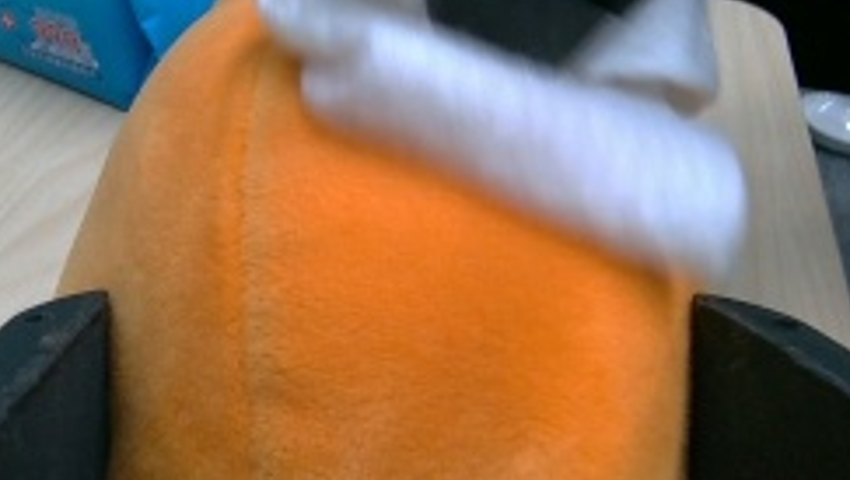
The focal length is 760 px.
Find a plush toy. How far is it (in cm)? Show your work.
Pixel: (407, 236)
Edges: (64, 274), (694, 294)
Size in pixels = √((694 − 64)² + (294 − 274)²) = 630 px
Actual size ≈ 7.8 cm
Distance = focal length × actual size ÷ size in pixels = 760 × 7.8 ÷ 630 = 9.4 cm
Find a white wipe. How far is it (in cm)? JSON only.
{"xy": [578, 138], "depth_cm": 8.9}
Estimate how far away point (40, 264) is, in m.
0.23
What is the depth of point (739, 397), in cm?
8.2
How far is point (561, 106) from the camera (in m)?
0.09
